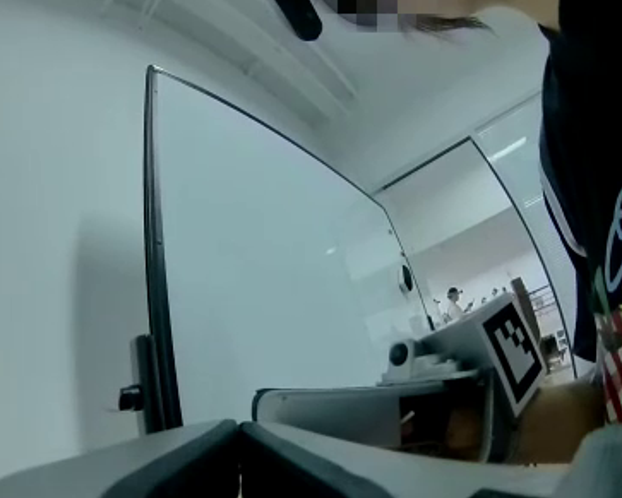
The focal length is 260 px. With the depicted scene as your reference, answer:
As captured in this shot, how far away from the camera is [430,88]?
204.1cm

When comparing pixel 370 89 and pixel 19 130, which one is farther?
pixel 370 89

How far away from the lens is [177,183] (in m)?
0.298

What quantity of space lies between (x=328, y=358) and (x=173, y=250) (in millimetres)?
282

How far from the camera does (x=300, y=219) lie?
0.515 m

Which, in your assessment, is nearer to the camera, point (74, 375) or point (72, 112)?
point (74, 375)

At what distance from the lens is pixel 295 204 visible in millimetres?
527

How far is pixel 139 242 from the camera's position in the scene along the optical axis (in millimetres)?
488

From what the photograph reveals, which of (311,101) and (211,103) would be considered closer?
(211,103)

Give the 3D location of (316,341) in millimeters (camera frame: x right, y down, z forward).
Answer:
(12, 139, 381)

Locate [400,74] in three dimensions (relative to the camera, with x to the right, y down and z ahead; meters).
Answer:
(0.821, -1.494, 2.124)

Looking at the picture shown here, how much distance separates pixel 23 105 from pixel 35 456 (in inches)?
31.50

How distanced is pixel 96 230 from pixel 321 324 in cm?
48.6

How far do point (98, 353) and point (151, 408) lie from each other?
11.63 inches

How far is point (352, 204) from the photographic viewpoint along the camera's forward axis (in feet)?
2.771

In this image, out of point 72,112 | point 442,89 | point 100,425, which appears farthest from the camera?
point 442,89

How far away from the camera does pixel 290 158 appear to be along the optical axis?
2.058 feet

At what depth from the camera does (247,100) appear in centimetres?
150.6

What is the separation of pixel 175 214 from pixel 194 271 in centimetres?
7.4

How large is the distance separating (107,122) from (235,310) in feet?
2.346

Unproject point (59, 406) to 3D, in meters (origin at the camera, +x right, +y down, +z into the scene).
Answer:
(-0.373, 0.236, 0.224)

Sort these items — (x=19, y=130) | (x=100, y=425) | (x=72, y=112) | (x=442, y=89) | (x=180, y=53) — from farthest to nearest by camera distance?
(x=442, y=89)
(x=180, y=53)
(x=72, y=112)
(x=19, y=130)
(x=100, y=425)

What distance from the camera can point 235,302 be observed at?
286 mm
